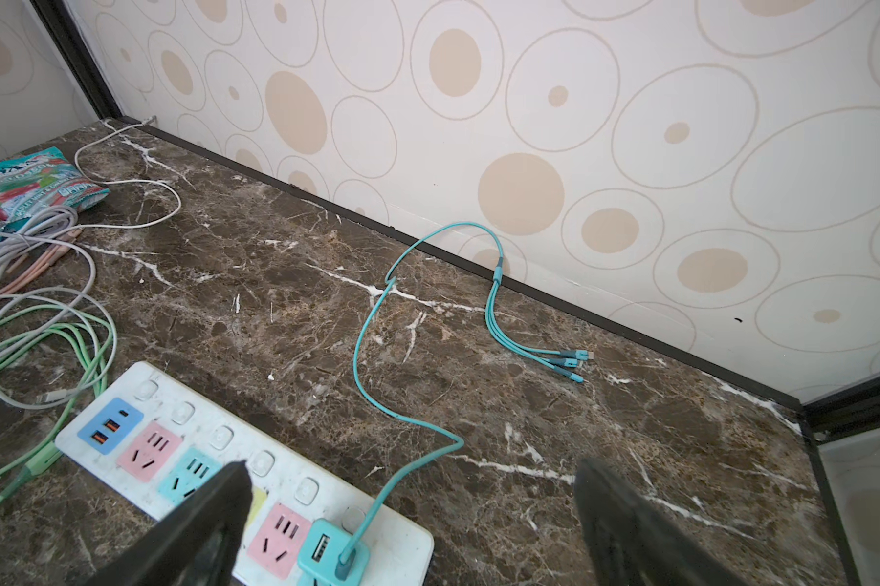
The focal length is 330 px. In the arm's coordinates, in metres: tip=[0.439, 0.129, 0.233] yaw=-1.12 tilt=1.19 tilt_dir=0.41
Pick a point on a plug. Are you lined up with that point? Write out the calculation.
Plug: at (317, 562)
Going straight down, the gripper lands at: (382, 550)
Error right in the image ≈ -0.039 m
Error up in the image ≈ -0.010 m
Image right, in the arm's axes = (cos(yaw), sin(yaw)) = (cos(-1.12), sin(-1.12)) = (0.436, -0.900)
Image up, in the arm's axes = (-sin(yaw), cos(yaw)) = (0.900, 0.436)
Move = error right · image right + error up · image up = -0.039 · (0.436, -0.900) + (-0.010) · (0.900, 0.436) = (-0.026, 0.031) m
Goal = tip + move = (0.439, 0.129) + (-0.026, 0.031) = (0.413, 0.160) m
Distance to move = √((-0.026)² + 0.031²) = 0.040 m
Lined up (within 0.02 m)? 0.040 ≥ 0.02, so no
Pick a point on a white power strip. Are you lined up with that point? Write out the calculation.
White power strip: at (294, 487)
Going straight down, the gripper lands at: (382, 550)
Error right in the image ≈ -0.070 m
Error up in the image ≈ 0.037 m
Image right, in the arm's axes = (cos(yaw), sin(yaw)) = (cos(-1.12), sin(-1.12)) = (0.436, -0.900)
Image up, in the arm's axes = (-sin(yaw), cos(yaw)) = (0.900, 0.436)
Move = error right · image right + error up · image up = -0.070 · (0.436, -0.900) + 0.037 · (0.900, 0.436) = (0.003, 0.079) m
Goal = tip + move = (0.439, 0.129) + (0.003, 0.079) = (0.442, 0.208) m
Distance to move = √(0.003² + 0.079²) = 0.079 m
Lined up (within 0.02 m)? 0.079 ≥ 0.02, so no
